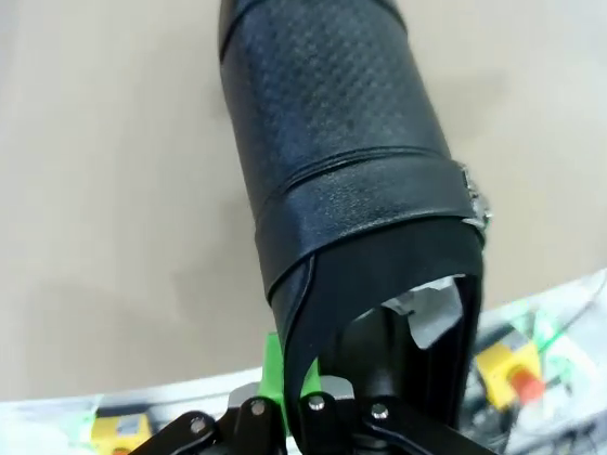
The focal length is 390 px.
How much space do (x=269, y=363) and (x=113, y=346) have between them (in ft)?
0.589

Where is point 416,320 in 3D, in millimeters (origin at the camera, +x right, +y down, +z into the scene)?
(42, 34, 137)

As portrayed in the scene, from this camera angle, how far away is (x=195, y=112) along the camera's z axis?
214 mm

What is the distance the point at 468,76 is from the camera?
23.1cm

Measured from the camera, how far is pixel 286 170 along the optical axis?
114mm

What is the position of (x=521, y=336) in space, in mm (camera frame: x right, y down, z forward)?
(278, 134, 431)

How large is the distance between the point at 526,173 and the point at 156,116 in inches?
10.04

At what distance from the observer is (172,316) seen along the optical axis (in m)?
0.247

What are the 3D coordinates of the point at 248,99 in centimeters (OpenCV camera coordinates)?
(-1.8, -4.3, 12.7)

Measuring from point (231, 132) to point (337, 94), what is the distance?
0.120 meters

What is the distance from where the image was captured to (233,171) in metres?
0.227

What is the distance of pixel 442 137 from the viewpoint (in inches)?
4.81

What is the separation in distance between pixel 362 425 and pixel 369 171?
6.7cm

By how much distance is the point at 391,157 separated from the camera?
0.350ft

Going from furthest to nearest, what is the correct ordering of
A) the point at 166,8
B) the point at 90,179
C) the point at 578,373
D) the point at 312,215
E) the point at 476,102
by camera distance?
the point at 578,373, the point at 476,102, the point at 90,179, the point at 166,8, the point at 312,215

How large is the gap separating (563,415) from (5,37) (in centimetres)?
87.6

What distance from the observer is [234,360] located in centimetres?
26.3

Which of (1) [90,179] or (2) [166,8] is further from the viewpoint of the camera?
(1) [90,179]

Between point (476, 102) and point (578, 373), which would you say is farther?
point (578, 373)

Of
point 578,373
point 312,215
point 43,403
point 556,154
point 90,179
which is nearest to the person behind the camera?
point 312,215

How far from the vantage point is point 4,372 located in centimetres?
23.8

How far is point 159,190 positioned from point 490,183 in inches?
8.65

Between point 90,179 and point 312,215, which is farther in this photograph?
point 90,179
